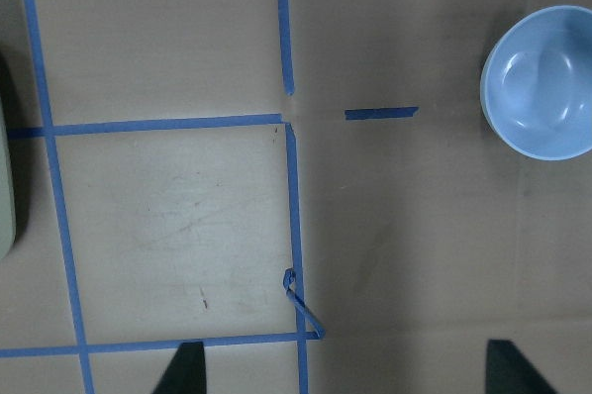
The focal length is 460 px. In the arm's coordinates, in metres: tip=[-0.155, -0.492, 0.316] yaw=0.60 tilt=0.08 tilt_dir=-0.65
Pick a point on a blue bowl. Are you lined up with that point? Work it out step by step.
Blue bowl: pixel (542, 82)
Going straight down, the gripper lands at: (316, 180)
Error right in the image ≈ 0.225 m
Error up in the image ≈ 0.097 m
Image right, in the arm's axes = (cos(yaw), sin(yaw)) = (cos(0.60), sin(0.60)) = (0.825, 0.565)
Image up, in the arm's axes = (-sin(yaw), cos(yaw)) = (-0.565, 0.825)
Move = error right × image right + error up × image up = 0.225 × (0.825, 0.565) + 0.097 × (-0.565, 0.825) = (0.131, 0.207) m
Target = tip + move = (-0.155, -0.492) + (0.131, 0.207) = (-0.024, -0.285) m
Length of the move = √(0.131² + 0.207²) = 0.245 m
Lined up (within 0.02 m)? 0.245 ≥ 0.02, so no
